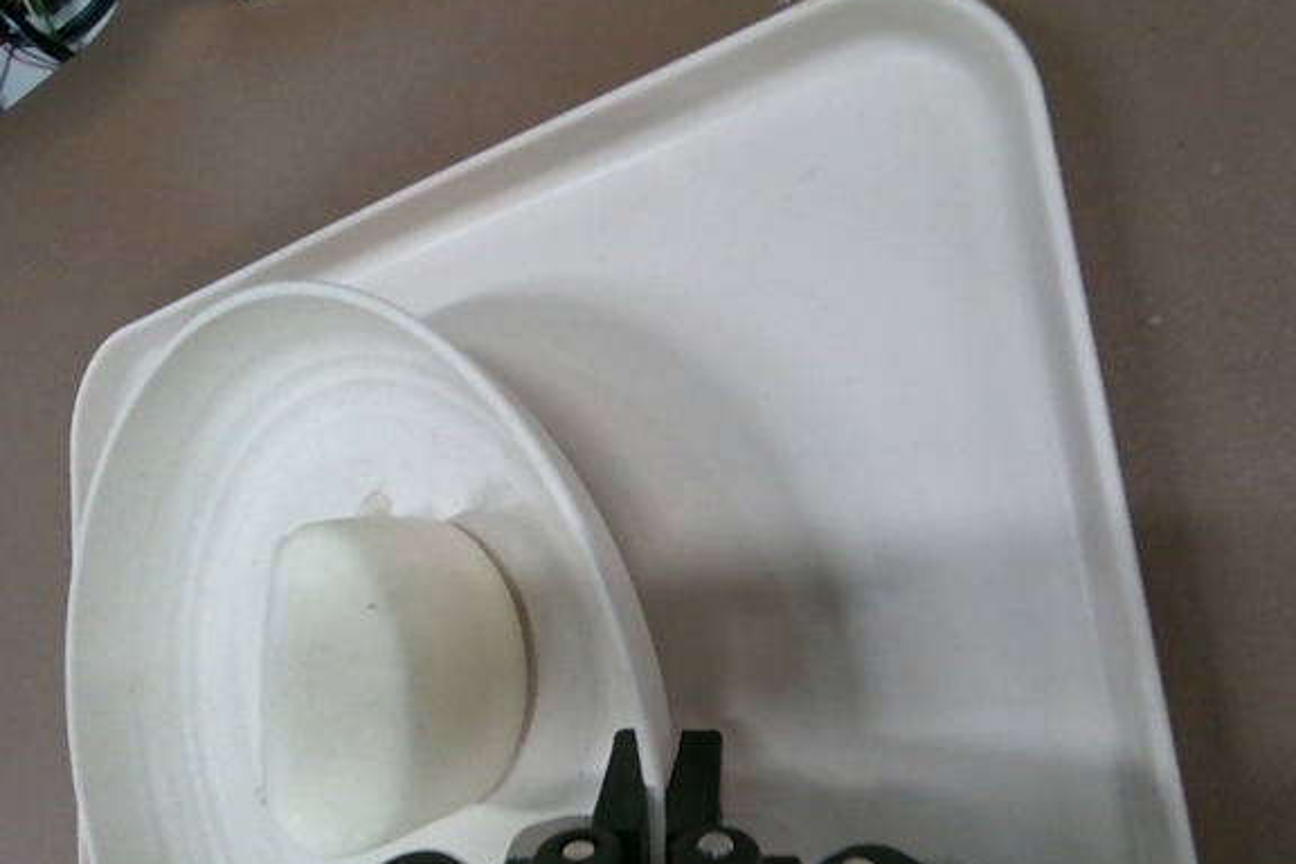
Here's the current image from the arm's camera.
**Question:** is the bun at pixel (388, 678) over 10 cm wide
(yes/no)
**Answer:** No

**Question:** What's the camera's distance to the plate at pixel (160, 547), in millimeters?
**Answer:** Roughly 225 mm

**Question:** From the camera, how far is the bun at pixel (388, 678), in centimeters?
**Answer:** Roughly 16.7 cm

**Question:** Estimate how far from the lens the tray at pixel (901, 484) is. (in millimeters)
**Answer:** Roughly 157 mm

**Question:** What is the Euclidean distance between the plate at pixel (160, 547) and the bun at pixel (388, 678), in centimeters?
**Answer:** Roughly 10.2 cm

